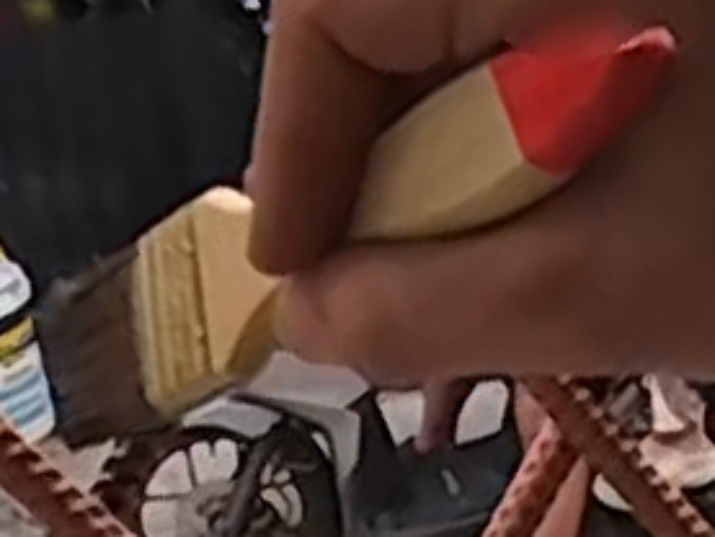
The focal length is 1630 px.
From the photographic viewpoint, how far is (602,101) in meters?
0.207

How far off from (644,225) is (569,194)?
0.011m

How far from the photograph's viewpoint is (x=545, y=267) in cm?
22.2

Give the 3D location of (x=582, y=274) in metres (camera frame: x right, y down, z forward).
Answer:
(0.030, 0.001, 0.220)

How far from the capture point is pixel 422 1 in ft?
0.736

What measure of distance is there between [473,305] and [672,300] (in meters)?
0.028

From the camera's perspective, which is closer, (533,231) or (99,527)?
(533,231)

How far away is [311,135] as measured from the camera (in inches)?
9.45

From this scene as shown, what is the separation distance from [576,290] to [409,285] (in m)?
0.026

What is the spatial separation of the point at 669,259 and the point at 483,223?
2.7 cm

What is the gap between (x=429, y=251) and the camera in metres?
0.234

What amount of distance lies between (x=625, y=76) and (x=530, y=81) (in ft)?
0.054

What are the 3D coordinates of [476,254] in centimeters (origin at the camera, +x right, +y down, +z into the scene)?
(1.7, -0.2, 23.0)

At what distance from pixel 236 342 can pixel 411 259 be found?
0.183ft

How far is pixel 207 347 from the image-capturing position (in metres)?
0.286

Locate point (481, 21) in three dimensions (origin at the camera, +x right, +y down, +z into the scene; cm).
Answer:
(1.7, -3.3, 22.4)

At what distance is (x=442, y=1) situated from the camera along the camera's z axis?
22.3 centimetres

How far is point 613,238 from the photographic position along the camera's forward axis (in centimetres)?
21.8

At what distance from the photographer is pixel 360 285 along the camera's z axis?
23.9 cm
